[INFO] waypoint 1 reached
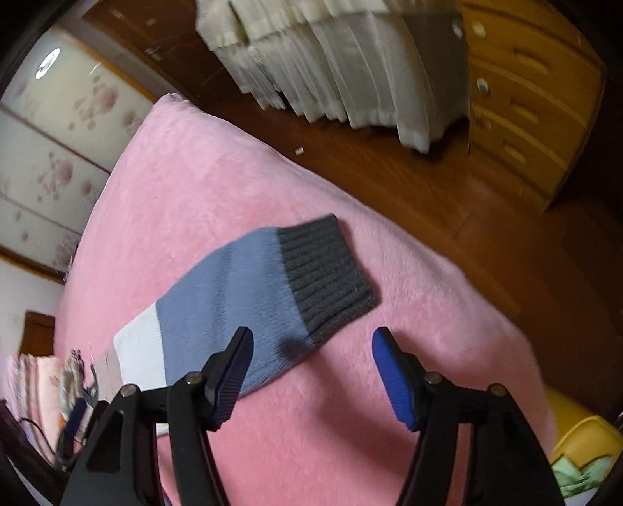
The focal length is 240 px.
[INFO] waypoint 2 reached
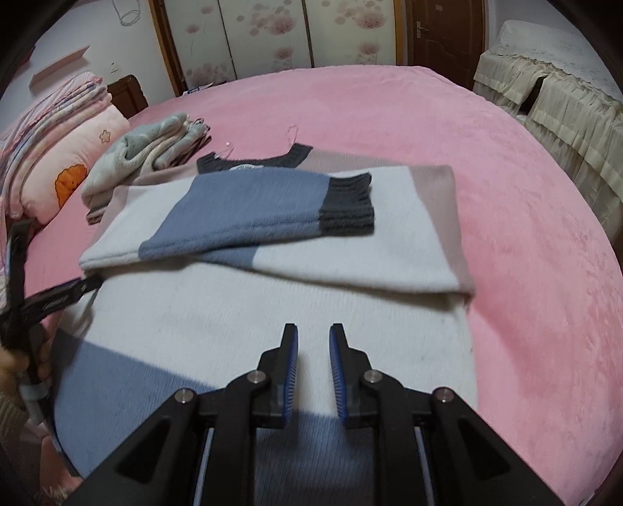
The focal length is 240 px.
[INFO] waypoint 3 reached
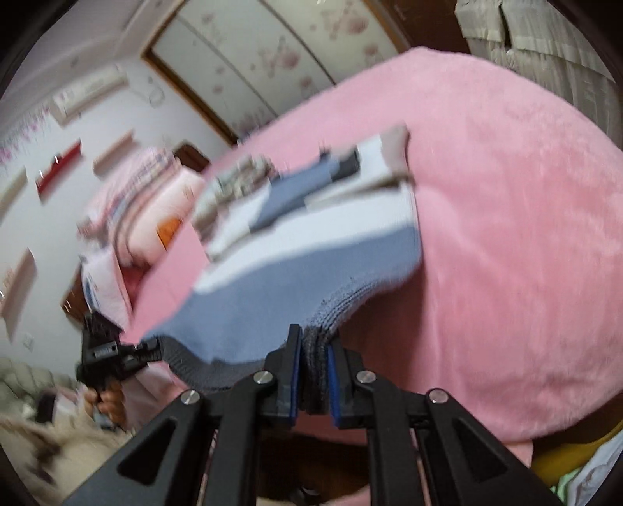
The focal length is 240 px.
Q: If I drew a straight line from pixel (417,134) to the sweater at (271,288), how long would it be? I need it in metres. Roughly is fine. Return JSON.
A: {"answer_m": 0.34}
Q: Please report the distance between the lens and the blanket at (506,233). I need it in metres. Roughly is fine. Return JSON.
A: {"answer_m": 0.16}
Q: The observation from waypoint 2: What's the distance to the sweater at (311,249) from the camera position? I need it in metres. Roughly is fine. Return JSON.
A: {"answer_m": 0.19}
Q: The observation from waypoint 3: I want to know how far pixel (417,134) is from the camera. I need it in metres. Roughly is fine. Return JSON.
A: {"answer_m": 0.33}
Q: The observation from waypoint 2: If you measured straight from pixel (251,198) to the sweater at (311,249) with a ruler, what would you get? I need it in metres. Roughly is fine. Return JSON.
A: {"answer_m": 0.09}
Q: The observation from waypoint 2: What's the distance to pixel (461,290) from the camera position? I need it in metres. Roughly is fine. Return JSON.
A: {"answer_m": 0.14}
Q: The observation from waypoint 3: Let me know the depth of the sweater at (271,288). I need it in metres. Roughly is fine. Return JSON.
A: {"answer_m": 0.31}
